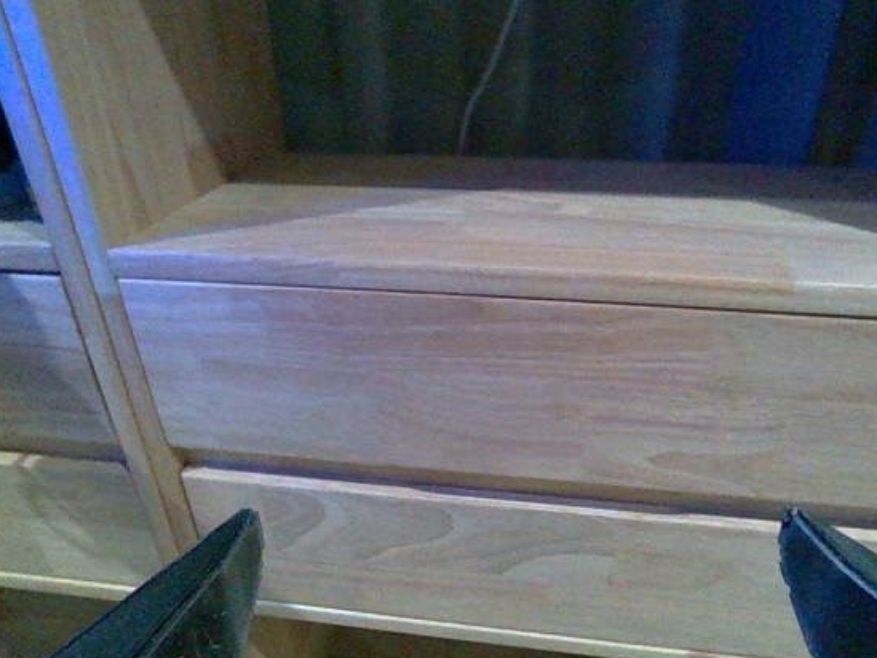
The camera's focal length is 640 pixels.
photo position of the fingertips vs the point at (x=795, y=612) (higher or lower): higher
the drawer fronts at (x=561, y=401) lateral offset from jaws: 50 millimetres to the right
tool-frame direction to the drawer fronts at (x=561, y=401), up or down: down
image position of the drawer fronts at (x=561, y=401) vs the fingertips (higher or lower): higher
